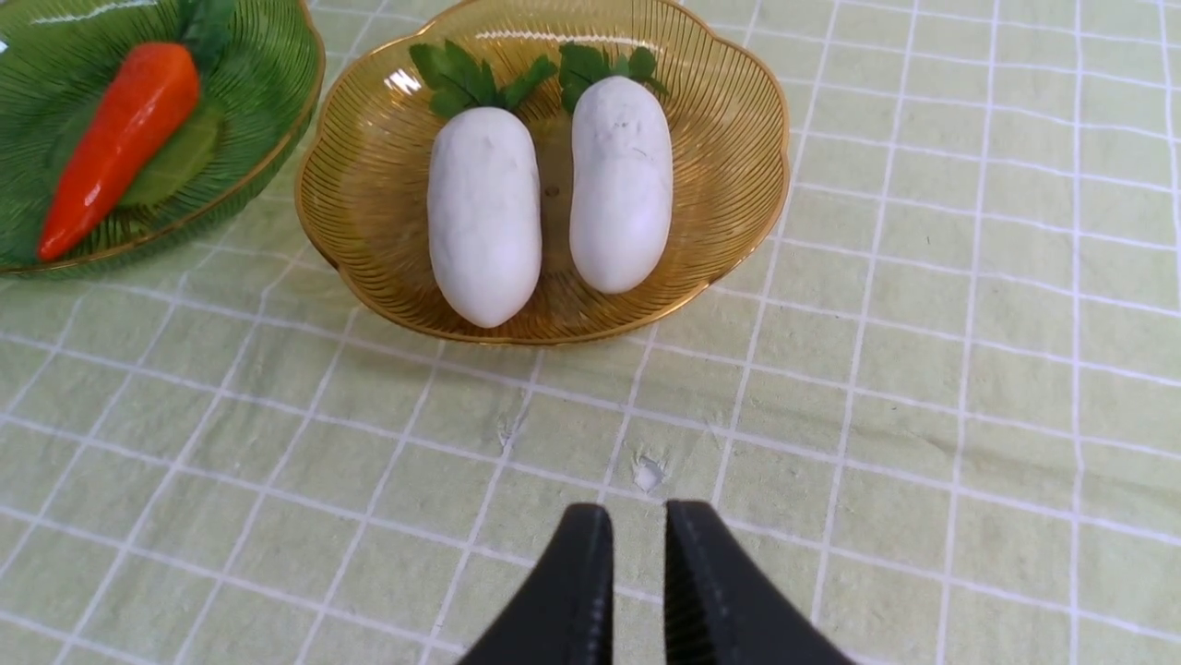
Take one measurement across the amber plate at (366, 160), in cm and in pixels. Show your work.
True span ≈ 24.4 cm
Edge pixels: (299, 172), (789, 172)
Apparent span = 789 - 299 = 490 px
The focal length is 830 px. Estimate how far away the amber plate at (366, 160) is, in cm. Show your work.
Depth = focal length × true span / apparent span = 830 × 24.4 / 490 = 41.3 cm
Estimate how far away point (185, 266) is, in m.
0.438
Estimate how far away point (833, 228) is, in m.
0.434
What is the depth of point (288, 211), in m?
0.456
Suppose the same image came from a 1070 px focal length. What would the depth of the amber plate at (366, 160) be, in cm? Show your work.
Depth = focal length × true span / apparent span = 1070 × 24.4 / 490 = 53.3 cm
